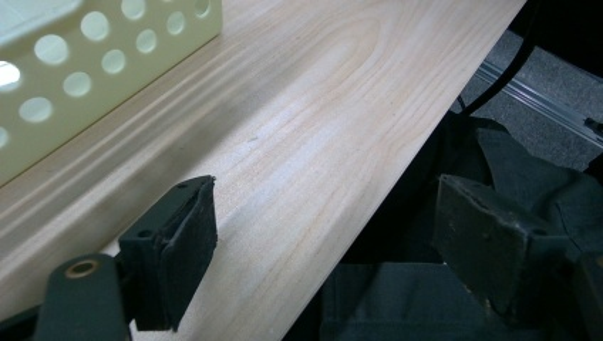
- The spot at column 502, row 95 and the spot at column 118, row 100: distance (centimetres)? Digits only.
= 141.9
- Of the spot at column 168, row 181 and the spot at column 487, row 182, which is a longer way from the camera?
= spot at column 487, row 182
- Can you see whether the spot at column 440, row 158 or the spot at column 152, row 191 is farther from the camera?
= spot at column 440, row 158
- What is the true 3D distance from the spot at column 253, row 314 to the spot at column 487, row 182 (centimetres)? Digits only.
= 21.3
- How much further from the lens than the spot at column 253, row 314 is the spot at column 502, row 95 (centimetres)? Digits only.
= 111.1
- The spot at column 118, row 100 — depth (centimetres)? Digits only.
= 12.8
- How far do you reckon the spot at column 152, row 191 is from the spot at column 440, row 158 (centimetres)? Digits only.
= 21.2
